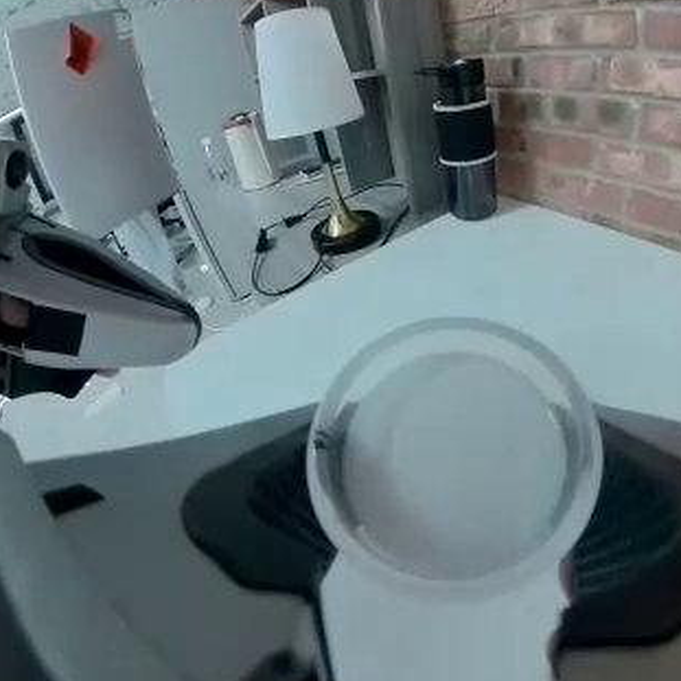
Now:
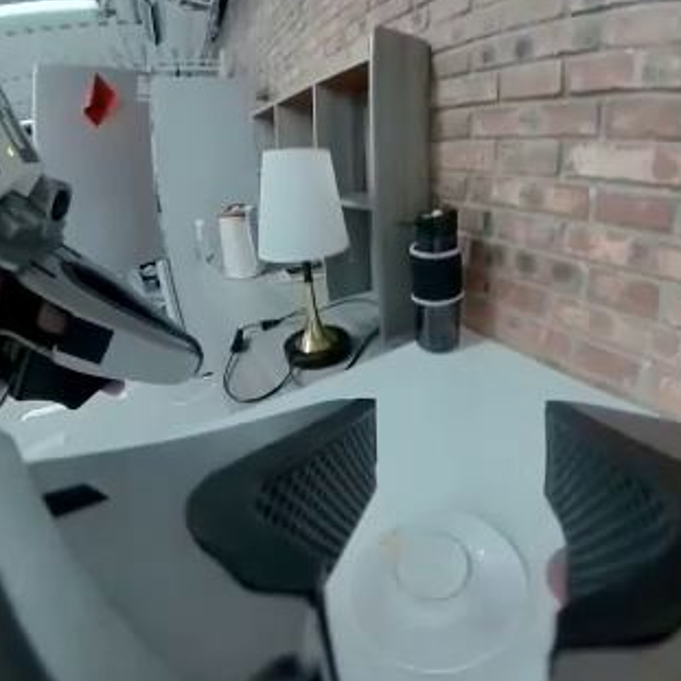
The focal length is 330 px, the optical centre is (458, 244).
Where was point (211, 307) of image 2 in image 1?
[232, 218]
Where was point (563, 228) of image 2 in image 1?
[608, 62]
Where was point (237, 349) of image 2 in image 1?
[262, 249]
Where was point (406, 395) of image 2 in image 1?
[447, 263]
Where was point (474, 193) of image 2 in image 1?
[498, 41]
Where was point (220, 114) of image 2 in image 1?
[206, 30]
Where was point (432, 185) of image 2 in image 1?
[448, 40]
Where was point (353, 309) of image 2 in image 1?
[378, 194]
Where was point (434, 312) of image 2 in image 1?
[467, 176]
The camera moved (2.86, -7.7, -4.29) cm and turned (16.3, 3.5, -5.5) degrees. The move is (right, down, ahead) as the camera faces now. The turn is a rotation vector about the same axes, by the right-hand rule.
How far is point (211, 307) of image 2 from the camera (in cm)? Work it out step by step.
Match in image 1: (232, 218)
Lens distortion: too large to triangulate
Depth ~ 73.9 cm
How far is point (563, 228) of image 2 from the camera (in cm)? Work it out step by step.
Match in image 1: (608, 62)
Lens distortion: too large to triangulate
Depth ~ 48.1 cm
